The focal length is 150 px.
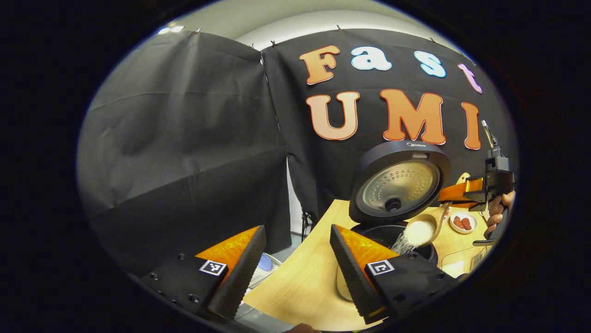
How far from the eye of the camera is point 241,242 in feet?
0.34

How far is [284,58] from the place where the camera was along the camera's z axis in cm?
85.2

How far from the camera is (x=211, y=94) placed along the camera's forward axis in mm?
555

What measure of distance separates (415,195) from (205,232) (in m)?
0.79

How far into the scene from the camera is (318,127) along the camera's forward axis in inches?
35.40

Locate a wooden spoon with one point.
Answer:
[422,230]

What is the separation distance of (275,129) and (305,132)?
21.7 centimetres

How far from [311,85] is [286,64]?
0.33 m

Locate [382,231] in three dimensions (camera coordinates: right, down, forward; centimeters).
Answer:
(25.0, 20.1, 33.1)

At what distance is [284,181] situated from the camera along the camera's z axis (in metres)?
1.13

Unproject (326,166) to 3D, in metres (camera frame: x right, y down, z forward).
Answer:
(0.209, -0.019, 0.961)

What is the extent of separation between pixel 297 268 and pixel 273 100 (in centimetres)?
114.1

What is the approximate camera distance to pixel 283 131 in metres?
1.05

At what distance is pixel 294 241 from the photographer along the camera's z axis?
1447 millimetres

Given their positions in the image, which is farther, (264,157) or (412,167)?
(264,157)

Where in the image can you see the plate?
[463, 222]

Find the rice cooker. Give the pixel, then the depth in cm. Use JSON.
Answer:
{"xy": [392, 233], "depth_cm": 31.3}

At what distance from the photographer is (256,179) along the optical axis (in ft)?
2.70

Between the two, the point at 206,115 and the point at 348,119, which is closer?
the point at 206,115

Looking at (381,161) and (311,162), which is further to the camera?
(311,162)
